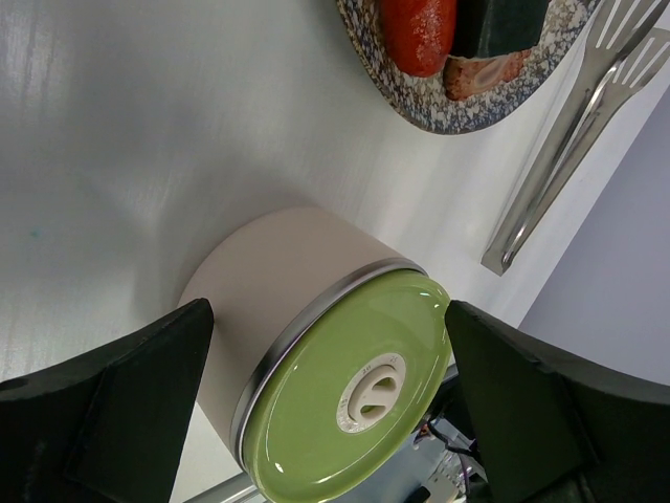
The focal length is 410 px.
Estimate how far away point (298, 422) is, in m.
0.157
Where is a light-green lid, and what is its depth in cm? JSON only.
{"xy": [300, 456], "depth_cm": 16.9}
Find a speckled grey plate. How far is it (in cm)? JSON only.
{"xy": [420, 100], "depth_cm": 19.7}
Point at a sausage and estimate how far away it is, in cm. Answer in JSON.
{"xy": [420, 26], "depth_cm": 14.8}
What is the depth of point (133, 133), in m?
0.129
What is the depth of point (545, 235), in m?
0.573
